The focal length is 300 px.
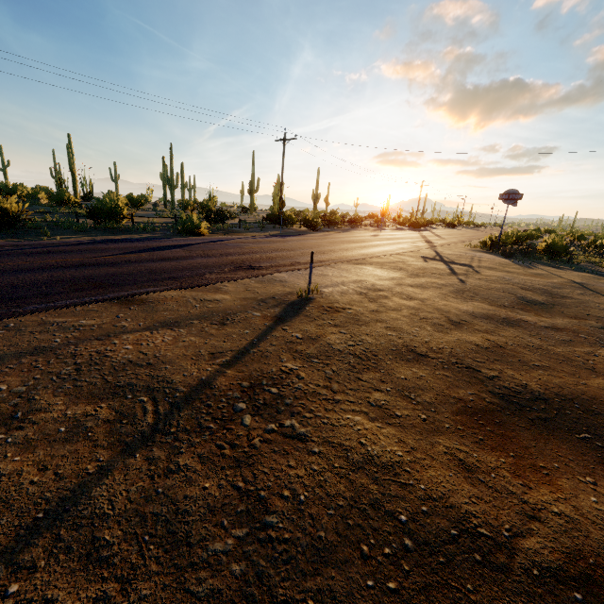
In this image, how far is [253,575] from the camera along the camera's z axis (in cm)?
188

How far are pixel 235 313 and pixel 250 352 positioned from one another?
159cm

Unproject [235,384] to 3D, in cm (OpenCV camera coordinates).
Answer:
(-83, 103, 377)

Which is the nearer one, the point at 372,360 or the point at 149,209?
the point at 372,360

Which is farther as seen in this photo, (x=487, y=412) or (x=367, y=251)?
(x=367, y=251)

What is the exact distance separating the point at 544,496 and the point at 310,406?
229 cm

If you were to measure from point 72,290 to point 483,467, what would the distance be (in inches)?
297

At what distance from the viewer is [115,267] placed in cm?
838

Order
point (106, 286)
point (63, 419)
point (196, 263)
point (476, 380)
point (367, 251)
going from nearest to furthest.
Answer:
point (63, 419) < point (476, 380) < point (106, 286) < point (196, 263) < point (367, 251)

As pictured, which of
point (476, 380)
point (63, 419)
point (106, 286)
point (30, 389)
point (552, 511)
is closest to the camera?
point (552, 511)

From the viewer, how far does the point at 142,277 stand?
24.9ft

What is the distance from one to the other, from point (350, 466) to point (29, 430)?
2957 millimetres

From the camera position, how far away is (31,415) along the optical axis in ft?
9.65

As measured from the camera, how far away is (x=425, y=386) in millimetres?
4246

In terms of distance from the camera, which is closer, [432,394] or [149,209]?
[432,394]

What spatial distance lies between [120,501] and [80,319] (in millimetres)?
3881

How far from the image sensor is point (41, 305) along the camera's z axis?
530 centimetres

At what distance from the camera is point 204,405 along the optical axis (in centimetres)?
335

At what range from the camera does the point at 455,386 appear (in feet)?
14.3

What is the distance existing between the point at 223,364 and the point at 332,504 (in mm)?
2350

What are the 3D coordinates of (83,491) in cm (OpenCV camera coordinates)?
(-165, 143, 228)

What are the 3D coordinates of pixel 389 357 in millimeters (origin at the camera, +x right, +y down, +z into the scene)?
(1435, 908, 4965)

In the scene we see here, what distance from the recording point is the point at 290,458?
2762mm
